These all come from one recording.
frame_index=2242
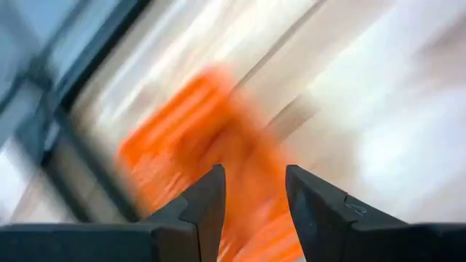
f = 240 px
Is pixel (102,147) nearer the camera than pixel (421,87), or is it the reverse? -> pixel (421,87)
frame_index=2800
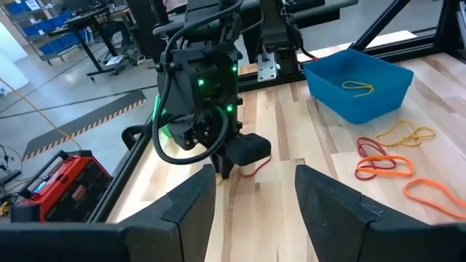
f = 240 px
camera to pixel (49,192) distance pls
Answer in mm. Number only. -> 1317
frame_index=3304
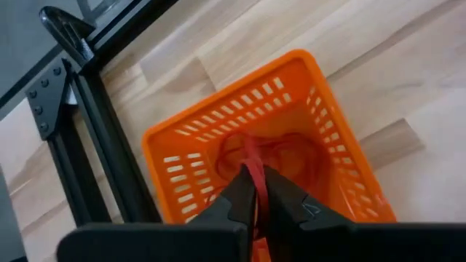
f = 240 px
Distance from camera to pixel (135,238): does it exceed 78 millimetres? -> No
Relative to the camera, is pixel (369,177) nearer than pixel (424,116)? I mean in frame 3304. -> Yes
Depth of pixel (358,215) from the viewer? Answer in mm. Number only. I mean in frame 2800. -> 62
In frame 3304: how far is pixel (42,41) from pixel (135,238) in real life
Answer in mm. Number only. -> 2053
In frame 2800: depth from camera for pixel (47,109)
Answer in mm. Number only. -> 3610
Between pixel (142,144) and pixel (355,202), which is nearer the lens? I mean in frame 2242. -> pixel (355,202)
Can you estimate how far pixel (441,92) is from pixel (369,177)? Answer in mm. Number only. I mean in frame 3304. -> 90
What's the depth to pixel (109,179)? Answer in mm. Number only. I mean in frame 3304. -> 203
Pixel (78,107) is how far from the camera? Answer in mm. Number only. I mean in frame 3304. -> 239
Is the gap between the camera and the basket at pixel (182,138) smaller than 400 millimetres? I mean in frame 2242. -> Yes
